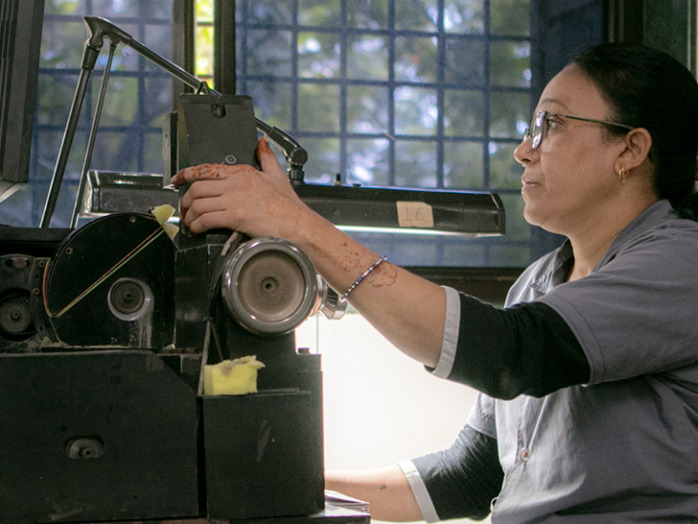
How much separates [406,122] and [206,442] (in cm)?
182

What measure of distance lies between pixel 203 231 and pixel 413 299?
0.94 feet

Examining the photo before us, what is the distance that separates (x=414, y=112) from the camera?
2.80 metres

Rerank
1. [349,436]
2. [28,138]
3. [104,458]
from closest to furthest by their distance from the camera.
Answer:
[104,458], [28,138], [349,436]

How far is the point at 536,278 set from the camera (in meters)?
1.84

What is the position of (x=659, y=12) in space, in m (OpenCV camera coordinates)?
(0.63, -0.51, 2.73)

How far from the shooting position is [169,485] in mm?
1044

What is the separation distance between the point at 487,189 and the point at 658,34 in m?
0.46

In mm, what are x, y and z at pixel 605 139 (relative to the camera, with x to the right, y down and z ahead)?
(320, -153, 1659)

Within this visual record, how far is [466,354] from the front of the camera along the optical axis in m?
1.35

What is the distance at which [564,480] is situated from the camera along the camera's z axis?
1533mm

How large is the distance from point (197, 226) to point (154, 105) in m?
1.53

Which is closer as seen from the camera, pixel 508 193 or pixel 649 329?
pixel 649 329

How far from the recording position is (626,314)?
143 cm

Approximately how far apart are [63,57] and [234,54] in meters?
0.36

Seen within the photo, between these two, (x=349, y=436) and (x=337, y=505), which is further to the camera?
(x=349, y=436)

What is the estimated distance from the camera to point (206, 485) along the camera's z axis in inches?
41.4

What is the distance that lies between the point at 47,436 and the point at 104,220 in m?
0.23

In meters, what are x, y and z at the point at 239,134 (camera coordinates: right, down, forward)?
(-0.11, -0.13, 1.24)

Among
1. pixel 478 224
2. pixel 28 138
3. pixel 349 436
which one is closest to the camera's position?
pixel 28 138

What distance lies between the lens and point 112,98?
2608 millimetres

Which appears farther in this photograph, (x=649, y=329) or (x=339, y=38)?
(x=339, y=38)

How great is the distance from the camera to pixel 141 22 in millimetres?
2580
